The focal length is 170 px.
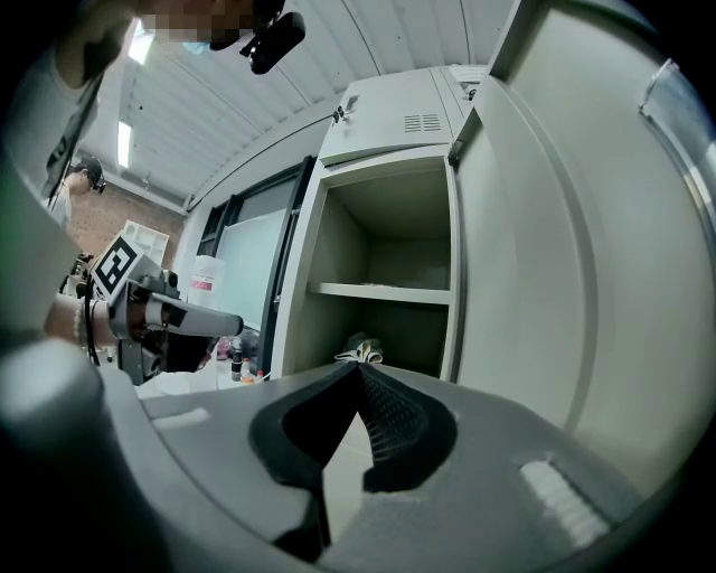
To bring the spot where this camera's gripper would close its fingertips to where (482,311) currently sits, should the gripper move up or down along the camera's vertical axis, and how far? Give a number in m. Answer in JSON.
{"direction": "up", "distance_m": 0.023}

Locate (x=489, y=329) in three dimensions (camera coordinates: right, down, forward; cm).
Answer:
(11.9, 4.4, 12.9)

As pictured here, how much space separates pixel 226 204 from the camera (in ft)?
8.42

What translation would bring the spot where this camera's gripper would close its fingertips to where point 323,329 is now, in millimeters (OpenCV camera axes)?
(-72, 58, 272)

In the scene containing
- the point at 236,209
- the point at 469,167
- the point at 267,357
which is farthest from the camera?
the point at 236,209

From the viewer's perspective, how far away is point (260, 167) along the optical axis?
1.80m

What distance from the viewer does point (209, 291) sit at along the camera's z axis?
3.569ft

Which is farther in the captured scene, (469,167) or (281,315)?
(281,315)

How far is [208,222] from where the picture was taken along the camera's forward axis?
8.837 feet

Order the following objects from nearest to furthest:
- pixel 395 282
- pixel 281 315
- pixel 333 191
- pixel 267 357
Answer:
pixel 281 315 < pixel 333 191 < pixel 395 282 < pixel 267 357

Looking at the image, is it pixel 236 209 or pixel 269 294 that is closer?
pixel 269 294

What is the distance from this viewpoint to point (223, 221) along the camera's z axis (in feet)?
7.40

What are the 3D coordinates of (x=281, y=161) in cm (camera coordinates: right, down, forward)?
(-93.3, -145.4, 170.1)

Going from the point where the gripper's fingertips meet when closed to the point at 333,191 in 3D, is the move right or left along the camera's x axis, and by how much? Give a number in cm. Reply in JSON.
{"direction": "left", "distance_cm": 4.9}

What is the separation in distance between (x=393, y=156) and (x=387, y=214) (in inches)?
7.62

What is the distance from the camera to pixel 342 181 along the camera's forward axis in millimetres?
312

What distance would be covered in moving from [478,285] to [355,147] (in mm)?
316

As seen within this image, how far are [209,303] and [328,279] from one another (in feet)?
4.31

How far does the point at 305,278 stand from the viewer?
300mm

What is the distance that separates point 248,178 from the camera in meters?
2.00

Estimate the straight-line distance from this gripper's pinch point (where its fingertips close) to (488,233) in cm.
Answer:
17.7

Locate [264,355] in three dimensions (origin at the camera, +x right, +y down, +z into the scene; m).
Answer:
(-0.755, 0.595, 1.202)

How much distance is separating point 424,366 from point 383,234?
481 mm

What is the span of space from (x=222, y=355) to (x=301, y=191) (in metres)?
1.76

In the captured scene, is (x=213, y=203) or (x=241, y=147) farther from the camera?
(x=213, y=203)

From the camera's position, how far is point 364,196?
369 millimetres

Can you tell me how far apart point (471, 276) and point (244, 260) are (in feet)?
7.16
